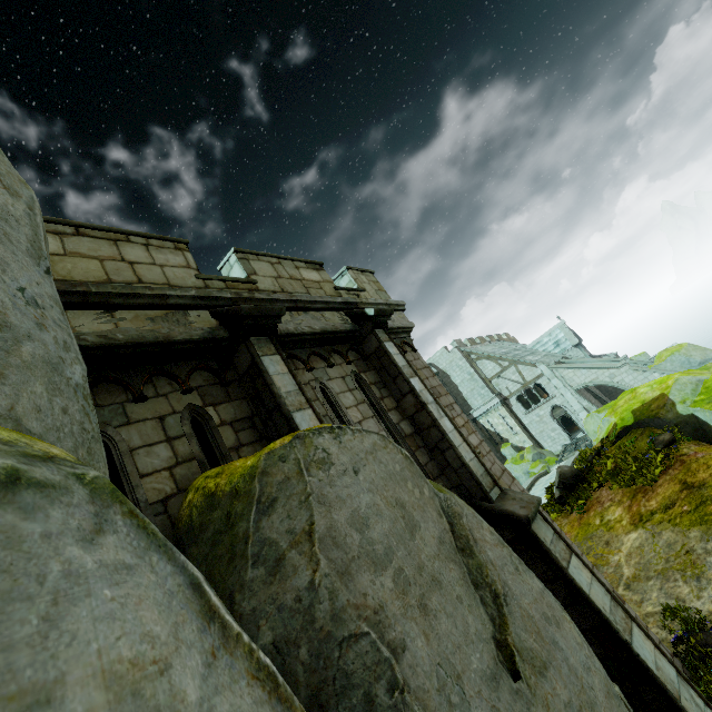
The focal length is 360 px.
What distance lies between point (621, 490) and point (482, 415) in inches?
936

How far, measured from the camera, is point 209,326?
16.4 ft

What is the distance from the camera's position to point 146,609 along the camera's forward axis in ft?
3.42

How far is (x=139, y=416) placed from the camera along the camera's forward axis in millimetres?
3869

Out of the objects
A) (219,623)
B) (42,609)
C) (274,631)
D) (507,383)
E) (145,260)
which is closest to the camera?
(42,609)

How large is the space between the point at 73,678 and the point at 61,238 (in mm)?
5220

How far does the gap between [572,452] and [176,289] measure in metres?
31.9

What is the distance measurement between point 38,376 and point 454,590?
124 inches

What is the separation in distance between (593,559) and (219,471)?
13.1 m

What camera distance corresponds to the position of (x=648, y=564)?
9531 millimetres

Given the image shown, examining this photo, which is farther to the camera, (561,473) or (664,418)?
(561,473)

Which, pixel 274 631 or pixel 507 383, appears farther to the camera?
pixel 507 383

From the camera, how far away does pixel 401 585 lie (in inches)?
98.0

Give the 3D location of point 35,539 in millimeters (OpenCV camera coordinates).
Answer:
(-818, 466, 907)

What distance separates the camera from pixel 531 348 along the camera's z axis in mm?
43656

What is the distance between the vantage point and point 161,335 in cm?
438

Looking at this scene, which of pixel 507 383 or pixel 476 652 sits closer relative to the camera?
pixel 476 652

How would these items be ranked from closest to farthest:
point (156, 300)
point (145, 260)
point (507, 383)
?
point (156, 300) → point (145, 260) → point (507, 383)

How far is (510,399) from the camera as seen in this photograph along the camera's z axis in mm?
35125

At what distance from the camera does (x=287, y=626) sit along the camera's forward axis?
217 centimetres

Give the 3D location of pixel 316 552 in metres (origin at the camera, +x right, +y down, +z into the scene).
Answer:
(-0.26, 1.29, 2.35)

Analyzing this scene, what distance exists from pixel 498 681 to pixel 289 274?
21.6 feet

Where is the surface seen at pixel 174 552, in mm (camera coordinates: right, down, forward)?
(-659, 711, 1289)
